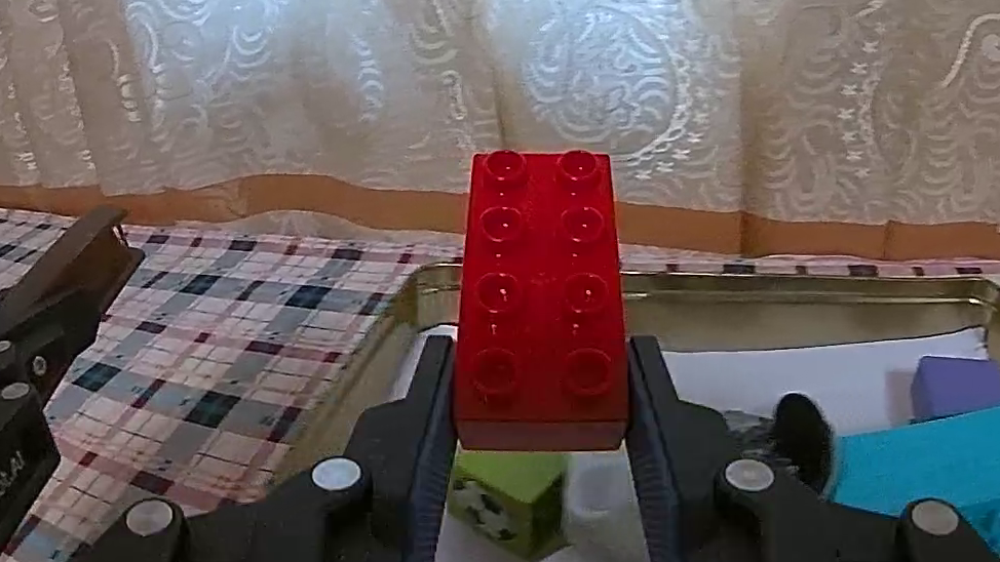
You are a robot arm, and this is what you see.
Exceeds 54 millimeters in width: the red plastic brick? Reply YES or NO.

NO.

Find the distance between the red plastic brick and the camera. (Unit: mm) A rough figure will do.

113 millimeters, roughly.

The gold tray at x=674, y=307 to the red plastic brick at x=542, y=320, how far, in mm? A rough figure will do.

It comes to 184 millimeters.

